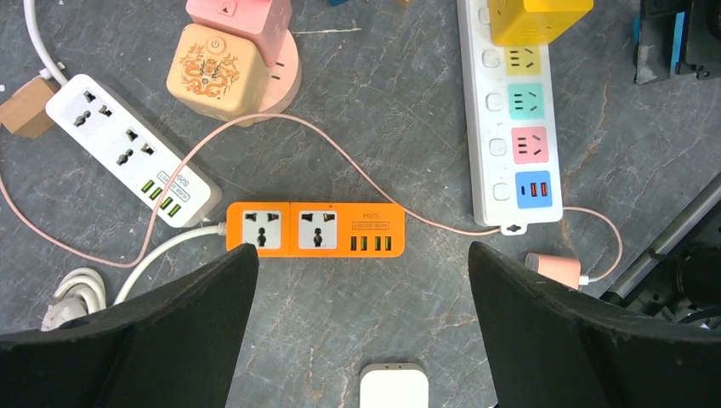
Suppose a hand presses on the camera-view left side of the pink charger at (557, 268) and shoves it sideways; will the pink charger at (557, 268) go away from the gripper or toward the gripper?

Away from the gripper.

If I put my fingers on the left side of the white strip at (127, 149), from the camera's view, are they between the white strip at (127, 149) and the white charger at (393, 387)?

No.

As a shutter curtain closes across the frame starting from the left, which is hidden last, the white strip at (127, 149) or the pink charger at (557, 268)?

The pink charger.

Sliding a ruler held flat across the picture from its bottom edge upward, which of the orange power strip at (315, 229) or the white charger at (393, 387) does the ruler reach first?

The white charger.

